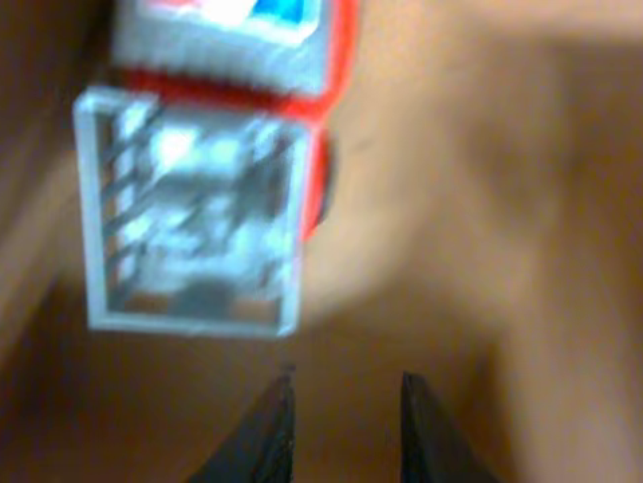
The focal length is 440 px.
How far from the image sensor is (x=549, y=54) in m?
0.162

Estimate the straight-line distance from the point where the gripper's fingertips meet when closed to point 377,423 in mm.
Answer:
116

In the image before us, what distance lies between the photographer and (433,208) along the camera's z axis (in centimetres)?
17.2

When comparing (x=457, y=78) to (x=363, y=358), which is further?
(x=363, y=358)

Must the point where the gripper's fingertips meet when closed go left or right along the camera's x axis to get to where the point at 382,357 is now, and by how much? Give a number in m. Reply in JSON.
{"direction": "right", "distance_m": 0.024}

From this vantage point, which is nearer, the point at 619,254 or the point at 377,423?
the point at 619,254

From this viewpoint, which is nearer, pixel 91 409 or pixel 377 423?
pixel 91 409

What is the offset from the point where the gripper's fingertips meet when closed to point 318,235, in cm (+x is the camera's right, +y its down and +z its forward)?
(-0.4, -3.7, 7.4)

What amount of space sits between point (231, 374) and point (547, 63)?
0.175m

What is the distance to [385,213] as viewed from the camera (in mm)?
170

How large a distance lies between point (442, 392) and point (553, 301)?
0.065 metres

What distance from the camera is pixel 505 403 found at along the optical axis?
0.612 feet

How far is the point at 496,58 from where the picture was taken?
159 millimetres

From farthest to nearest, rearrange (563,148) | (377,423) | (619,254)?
(377,423) → (563,148) → (619,254)

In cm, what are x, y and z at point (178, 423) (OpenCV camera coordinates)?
(-5.9, 7.5, 18.1)

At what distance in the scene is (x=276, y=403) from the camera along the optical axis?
3.08 inches

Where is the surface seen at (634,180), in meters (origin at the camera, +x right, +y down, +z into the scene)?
(0.112, -0.022, 0.150)

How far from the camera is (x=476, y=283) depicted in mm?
185

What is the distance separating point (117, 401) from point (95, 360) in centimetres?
2.0

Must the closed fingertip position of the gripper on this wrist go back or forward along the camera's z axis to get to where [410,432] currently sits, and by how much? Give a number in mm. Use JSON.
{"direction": "back", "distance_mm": 19}

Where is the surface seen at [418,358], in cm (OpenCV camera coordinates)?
(4.3, 5.2, 19.2)

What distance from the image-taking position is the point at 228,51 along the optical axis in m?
0.083

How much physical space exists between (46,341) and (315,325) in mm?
99

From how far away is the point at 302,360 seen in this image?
7.21 inches

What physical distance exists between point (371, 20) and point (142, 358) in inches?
5.95

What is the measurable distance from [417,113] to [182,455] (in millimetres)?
162

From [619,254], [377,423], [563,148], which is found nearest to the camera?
[619,254]
